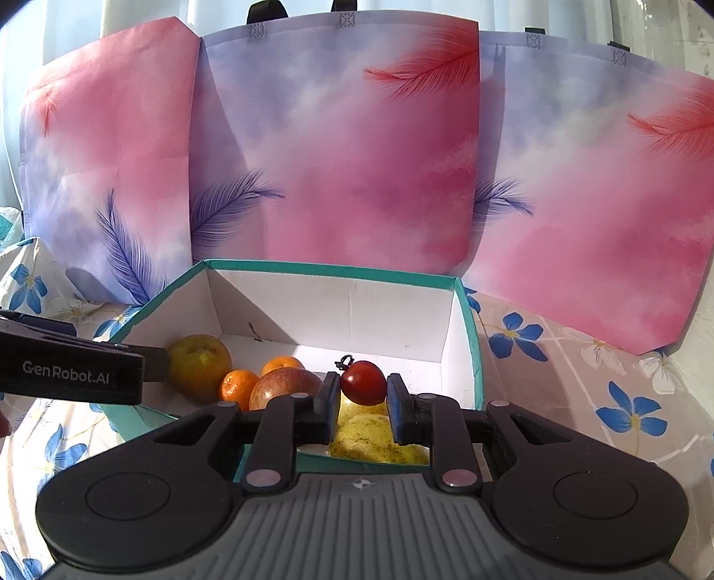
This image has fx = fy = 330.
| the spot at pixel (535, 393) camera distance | 31.2 cm |
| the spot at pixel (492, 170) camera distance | 41.4 cm |
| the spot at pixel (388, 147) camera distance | 39.7 cm |
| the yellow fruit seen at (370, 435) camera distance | 17.7 cm |
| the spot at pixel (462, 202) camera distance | 43.1 cm |
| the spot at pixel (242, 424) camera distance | 8.6 cm |
